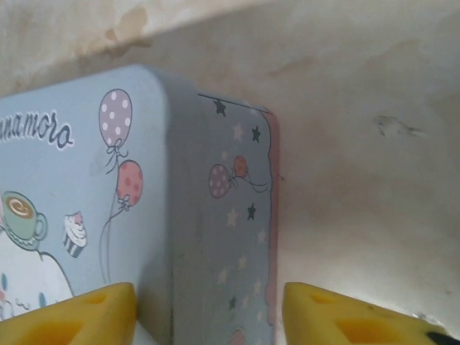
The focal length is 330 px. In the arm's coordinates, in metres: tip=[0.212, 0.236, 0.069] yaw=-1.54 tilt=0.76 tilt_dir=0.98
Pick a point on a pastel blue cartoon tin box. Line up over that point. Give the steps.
Pastel blue cartoon tin box: pixel (129, 175)
Spot straight below the gripper: (210, 298)
Gap right in the image ≈ -0.019 m
Gap up in the image ≈ 0.036 m
Image right, in the arm's axes = (cos(yaw), sin(yaw)) = (cos(-1.54), sin(-1.54)) = (0.031, -1.000)
Image up, in the arm's axes = (-sin(yaw), cos(yaw)) = (1.000, 0.031)
Move = gap right · image right + gap up · image up = -0.019 · (0.031, -1.000) + 0.036 · (1.000, 0.031) = (0.035, 0.020) m
Target = tip + move = (0.212, 0.236) + (0.035, 0.020) = (0.247, 0.256) m
Length of the move = √(0.035² + 0.020²) = 0.040 m
Lined up before moving (within 0.02 m)? 0.040 ≥ 0.02, so no
